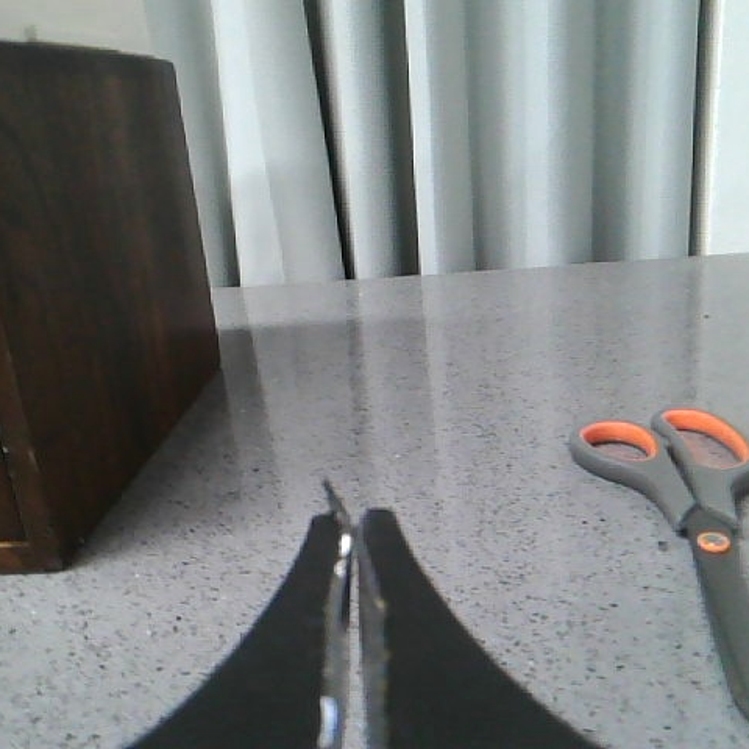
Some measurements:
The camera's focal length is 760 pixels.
TCP approach distance the scissors at (695, 492) - 17.5cm.
required lateral move for the scissors at (695, 492) - Right.
